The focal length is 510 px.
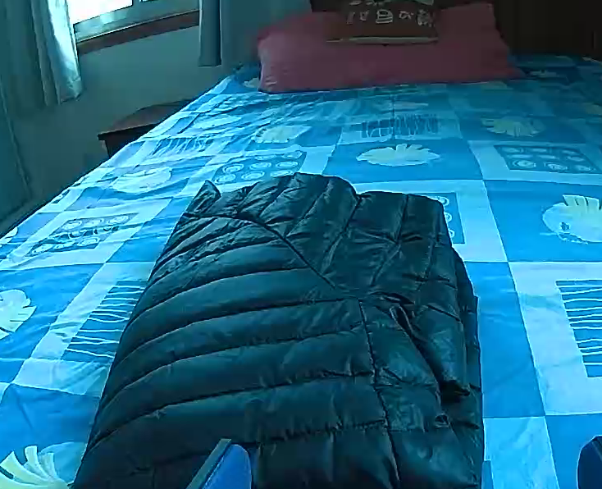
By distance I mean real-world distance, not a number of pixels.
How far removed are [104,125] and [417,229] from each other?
84.43 inches

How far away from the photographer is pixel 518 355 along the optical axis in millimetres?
377

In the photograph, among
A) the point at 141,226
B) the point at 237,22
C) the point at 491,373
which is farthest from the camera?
the point at 237,22

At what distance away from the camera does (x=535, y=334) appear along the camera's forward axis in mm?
395

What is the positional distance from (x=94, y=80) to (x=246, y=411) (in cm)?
226.5

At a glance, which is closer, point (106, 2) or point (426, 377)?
point (426, 377)

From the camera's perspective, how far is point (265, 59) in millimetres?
1593

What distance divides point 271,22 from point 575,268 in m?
1.60

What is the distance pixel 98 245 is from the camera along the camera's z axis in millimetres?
683

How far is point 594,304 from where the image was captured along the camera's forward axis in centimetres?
41.3

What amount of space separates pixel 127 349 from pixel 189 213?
0.22m

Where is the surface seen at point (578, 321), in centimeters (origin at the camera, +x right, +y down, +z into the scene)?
(24.4, 6.4, 39.8)

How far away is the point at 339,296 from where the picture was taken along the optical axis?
32.6 centimetres

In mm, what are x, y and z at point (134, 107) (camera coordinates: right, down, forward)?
(-758, -614, 2131)

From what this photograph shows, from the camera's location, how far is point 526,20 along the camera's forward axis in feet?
5.08

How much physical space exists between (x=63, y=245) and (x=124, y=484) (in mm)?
551

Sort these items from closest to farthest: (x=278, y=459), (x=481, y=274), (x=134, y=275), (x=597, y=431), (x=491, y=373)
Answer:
(x=278, y=459) < (x=597, y=431) < (x=491, y=373) < (x=481, y=274) < (x=134, y=275)

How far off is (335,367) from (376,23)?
140.6 cm

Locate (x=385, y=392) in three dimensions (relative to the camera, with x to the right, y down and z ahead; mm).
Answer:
(41, 74, 244)

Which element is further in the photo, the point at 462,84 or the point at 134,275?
the point at 462,84

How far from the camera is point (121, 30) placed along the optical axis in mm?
2010

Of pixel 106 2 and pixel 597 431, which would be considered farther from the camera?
pixel 106 2

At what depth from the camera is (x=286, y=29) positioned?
1.61 m
